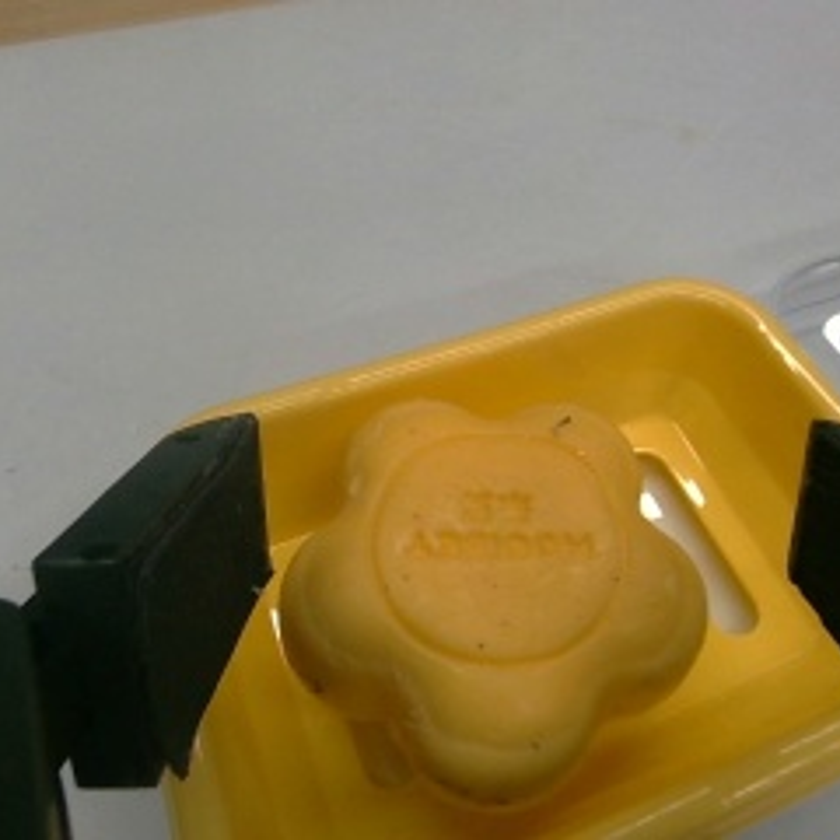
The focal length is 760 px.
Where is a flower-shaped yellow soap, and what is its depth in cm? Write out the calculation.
Position in the image: (495, 603)
Edges: (332, 702), (639, 469)
Apparent size = sqrt((639 - 332)**2 + (702 - 469)**2) = 385 px
Physical size ~ 5.9 cm
Depth = focal length * physical size / apparent size = 760 * 5.9 / 385 = 11.6 cm
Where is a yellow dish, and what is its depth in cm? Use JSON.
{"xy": [663, 355], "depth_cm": 16.4}
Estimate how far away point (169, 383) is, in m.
0.183
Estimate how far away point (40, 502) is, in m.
0.163
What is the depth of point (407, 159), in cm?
23.4
